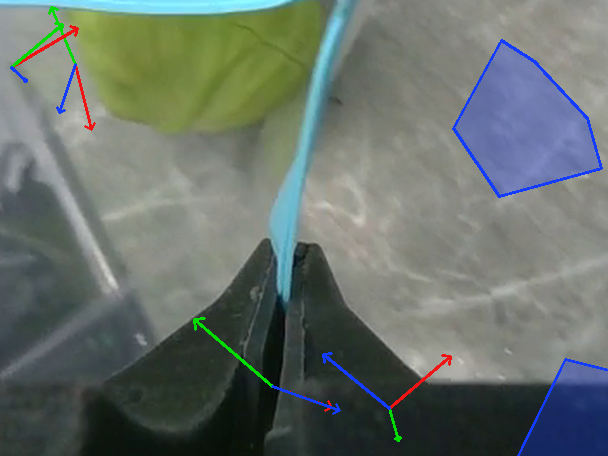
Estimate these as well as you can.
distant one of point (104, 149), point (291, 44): Point (104, 149)
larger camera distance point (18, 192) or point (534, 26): Point (18, 192)
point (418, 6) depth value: 0.313 m
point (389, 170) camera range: 0.317 m
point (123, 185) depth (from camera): 0.387 m
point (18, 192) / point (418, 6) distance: 0.243 m
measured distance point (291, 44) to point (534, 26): 0.097 m
